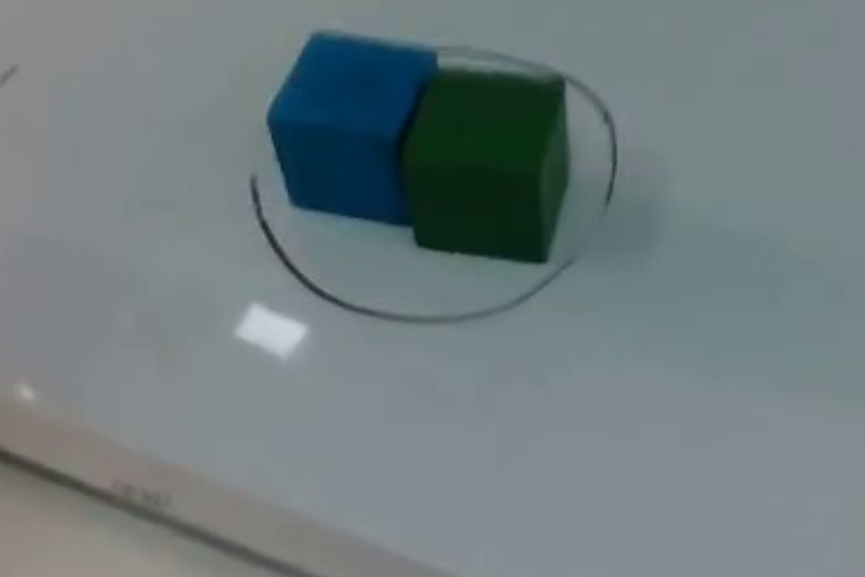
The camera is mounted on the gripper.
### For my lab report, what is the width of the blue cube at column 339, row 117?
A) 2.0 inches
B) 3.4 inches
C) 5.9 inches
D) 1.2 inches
A

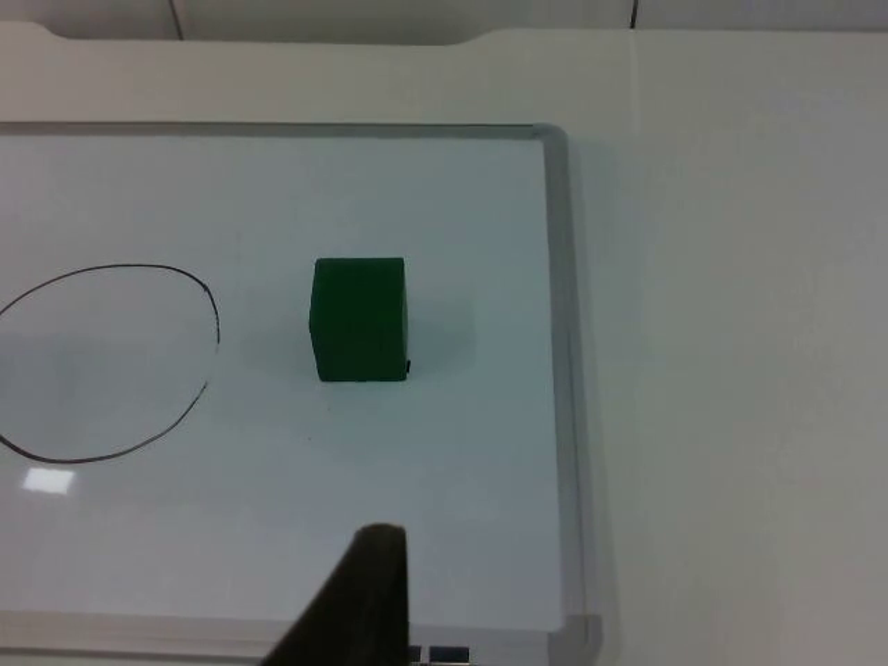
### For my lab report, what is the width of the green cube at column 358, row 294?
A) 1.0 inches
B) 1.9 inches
B

